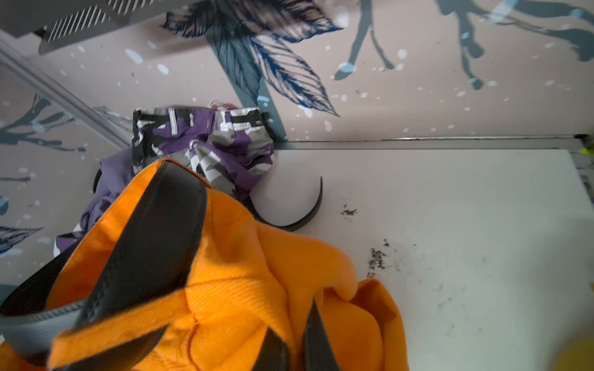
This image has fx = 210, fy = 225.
Operator: Quick one: point column 534, row 134 nearer the lens than point column 493, row 337? Answer yes or no.
Robot: No.
Operator: How far back from the lens is point column 518, row 304?
Robot: About 0.269 meters.
Operator: which one closer to camera, point column 93, row 185 or point column 390, row 221?
Robot: Point column 390, row 221.
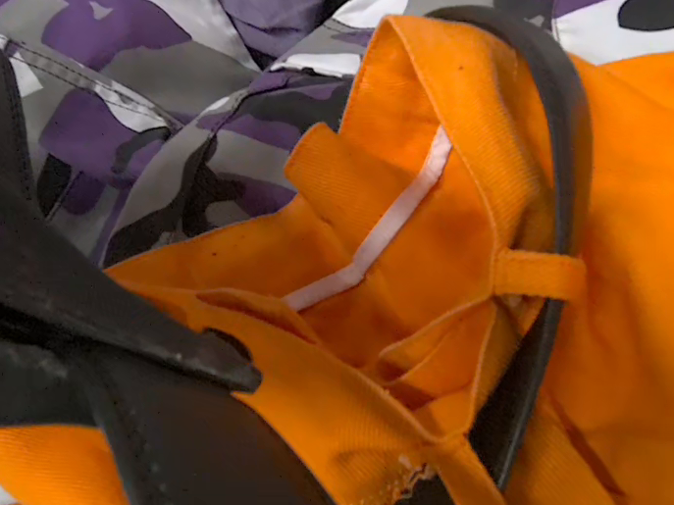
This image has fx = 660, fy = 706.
Operator: Quick one: point column 197, row 378 nearer the lens than point column 409, row 252? Answer yes or no.
Robot: Yes.
Operator: How far back from the lens is point column 442, row 262?
Robot: About 0.253 meters.
Operator: which one closer to camera, point column 456, row 433 or point column 356, row 253?
Robot: Point column 456, row 433.
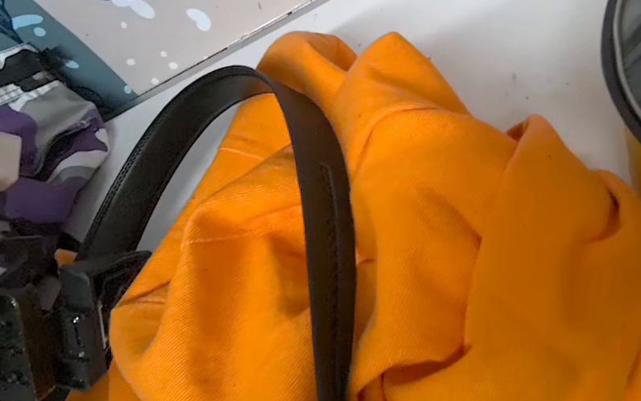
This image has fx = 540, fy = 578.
Operator: Quick one: point column 84, row 347 nearer the lens than point column 223, row 61? Answer yes or no.
Robot: Yes.
Operator: How far back from the lens is point column 94, row 228?
Robot: About 0.430 meters.
Operator: which one closer to camera, point column 18, row 359 or point column 85, row 13?
Robot: Point column 18, row 359.
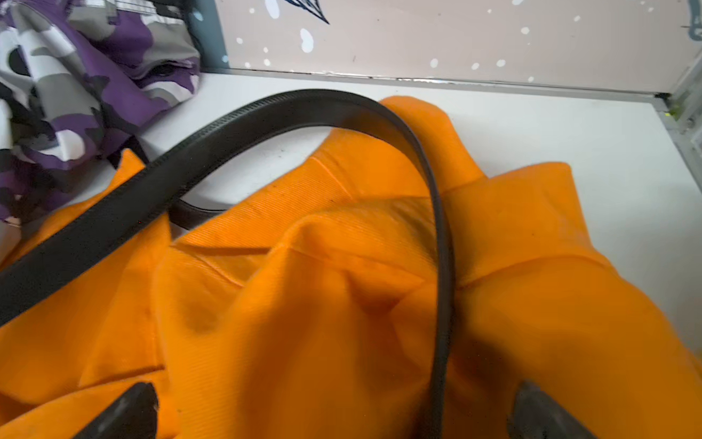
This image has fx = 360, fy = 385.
Operator: Quick one: point column 309, row 294 nearer the lens than point column 656, row 119? Answer yes or no.
Robot: Yes.
Operator: How far back from the lens is point column 666, row 249?
Robot: About 0.310 meters.
Operator: which one closer to camera, point column 232, row 218 or point column 560, row 434?
Robot: Point column 560, row 434.
